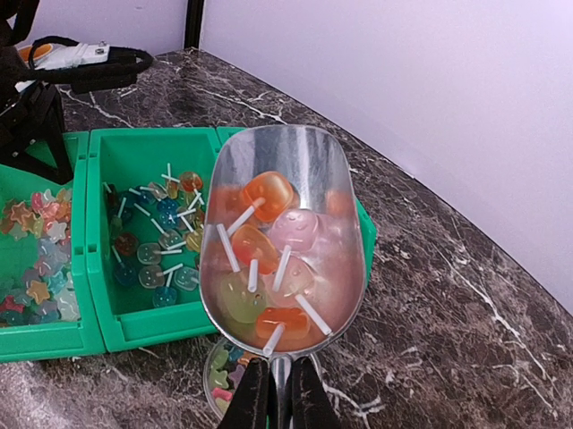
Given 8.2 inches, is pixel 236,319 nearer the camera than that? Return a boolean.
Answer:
True
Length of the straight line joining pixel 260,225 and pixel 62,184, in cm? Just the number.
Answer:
23.0
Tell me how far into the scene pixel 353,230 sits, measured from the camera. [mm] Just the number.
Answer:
119
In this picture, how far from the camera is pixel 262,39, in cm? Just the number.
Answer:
58.3
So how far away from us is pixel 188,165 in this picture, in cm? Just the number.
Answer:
29.7
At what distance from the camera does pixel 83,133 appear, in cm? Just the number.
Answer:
23.0
